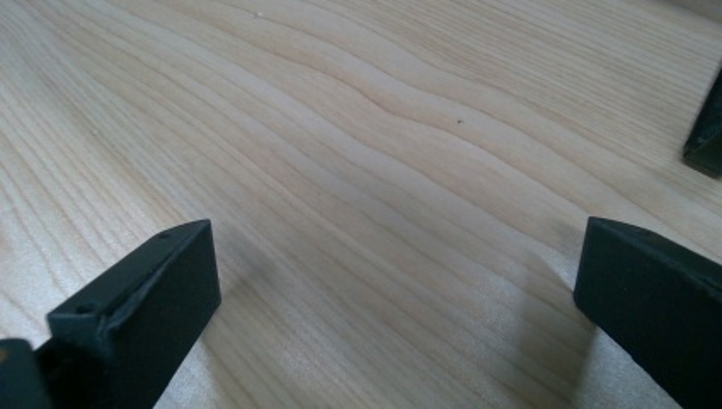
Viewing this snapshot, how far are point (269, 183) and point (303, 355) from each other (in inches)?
2.59

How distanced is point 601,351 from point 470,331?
0.042 metres

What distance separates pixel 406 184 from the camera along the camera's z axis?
0.481 ft

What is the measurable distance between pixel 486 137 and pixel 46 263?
0.583 feet

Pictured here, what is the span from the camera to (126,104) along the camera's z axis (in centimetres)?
17.1

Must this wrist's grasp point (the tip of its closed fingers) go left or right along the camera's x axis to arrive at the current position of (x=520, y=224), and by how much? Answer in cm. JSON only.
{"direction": "right", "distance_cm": 5.1}

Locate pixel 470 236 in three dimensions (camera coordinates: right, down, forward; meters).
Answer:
(0.041, 0.012, 0.136)

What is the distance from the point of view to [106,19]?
20.2 centimetres

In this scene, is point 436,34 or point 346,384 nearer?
point 346,384

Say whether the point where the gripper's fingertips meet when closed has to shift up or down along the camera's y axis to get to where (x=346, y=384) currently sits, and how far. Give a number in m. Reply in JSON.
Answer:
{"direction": "down", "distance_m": 0.050}

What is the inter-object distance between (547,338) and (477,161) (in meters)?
0.071

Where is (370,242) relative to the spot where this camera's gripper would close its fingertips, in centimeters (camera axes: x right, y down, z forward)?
(-0.5, 0.7, 2.3)

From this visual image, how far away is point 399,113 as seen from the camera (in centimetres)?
16.4

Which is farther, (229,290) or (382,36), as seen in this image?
(382,36)

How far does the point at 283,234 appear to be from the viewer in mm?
137

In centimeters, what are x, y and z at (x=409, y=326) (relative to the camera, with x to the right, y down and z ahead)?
(1.6, 4.0, 12.3)

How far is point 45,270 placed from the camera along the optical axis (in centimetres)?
13.3

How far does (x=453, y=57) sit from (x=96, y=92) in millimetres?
173

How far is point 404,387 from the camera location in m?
0.116

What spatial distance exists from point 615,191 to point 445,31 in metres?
0.113

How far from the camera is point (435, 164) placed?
151 millimetres

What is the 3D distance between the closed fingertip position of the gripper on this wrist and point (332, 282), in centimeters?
3.2

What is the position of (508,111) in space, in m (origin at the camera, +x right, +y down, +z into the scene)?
(0.066, -0.042, 0.165)

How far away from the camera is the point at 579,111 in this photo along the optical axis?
0.166 metres
